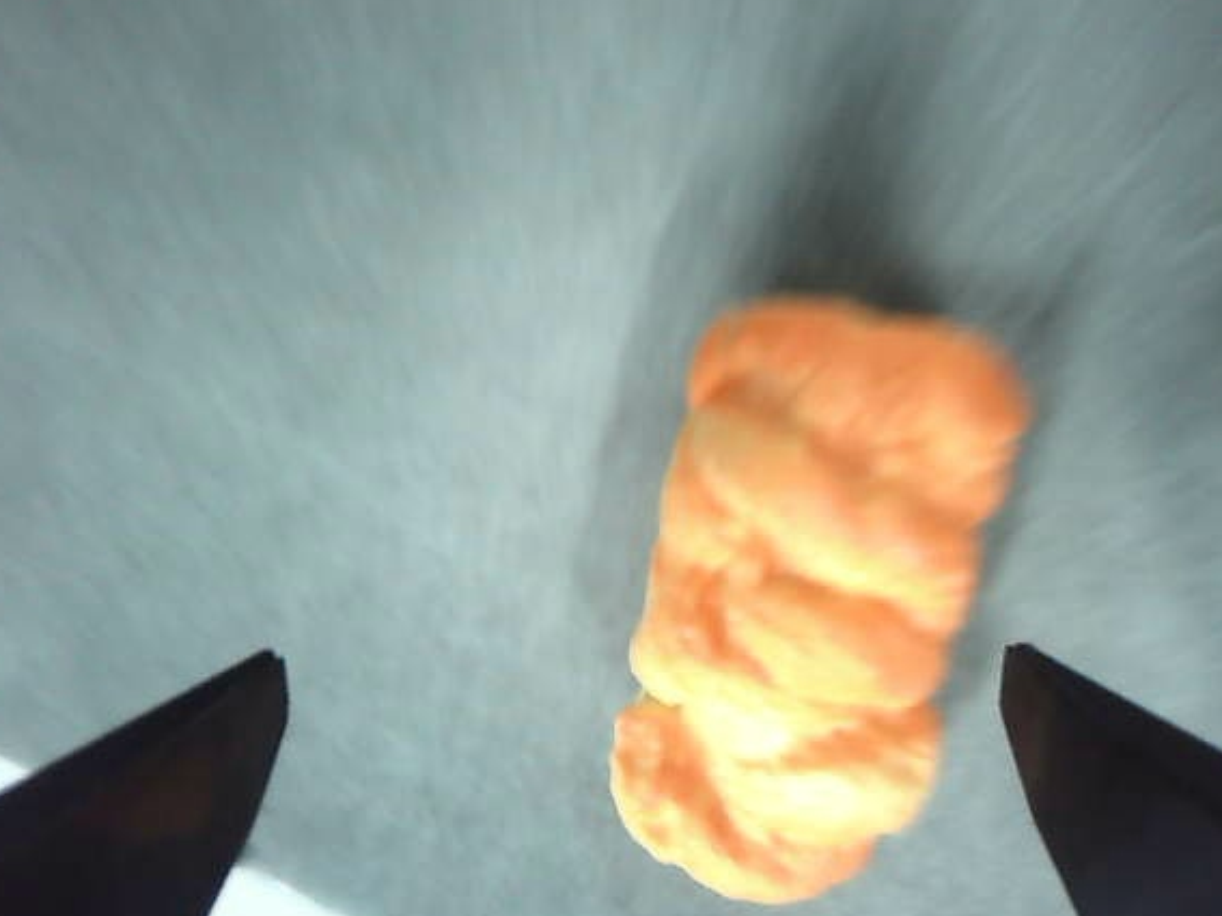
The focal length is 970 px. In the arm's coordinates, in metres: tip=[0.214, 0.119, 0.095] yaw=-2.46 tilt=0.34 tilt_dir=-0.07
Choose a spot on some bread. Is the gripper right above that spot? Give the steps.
Bread: pixel (820, 589)
Going straight down, the gripper lands at: (708, 590)
Error right in the picture ~ 0.018 m
Error up in the picture ~ 0.002 m
Picture right, in the arm's axes = (cos(yaw), sin(yaw)) = (cos(-2.46), sin(-2.46)) = (-0.777, -0.630)
Picture up, in the arm's axes = (-sin(yaw), cos(yaw)) = (0.630, -0.777)
Move = error right * picture right + error up * picture up = 0.018 * (-0.777, -0.630) + 0.002 * (0.630, -0.777) = (-0.013, -0.013) m
Goal = tip + move = (0.214, 0.119) + (-0.013, -0.013) = (0.201, 0.106) m
Length of the move = sqrt((-0.013)**2 + (-0.013)**2) = 0.018 m
Lined up (within 0.02 m)? 0.018 < 0.02, so yes
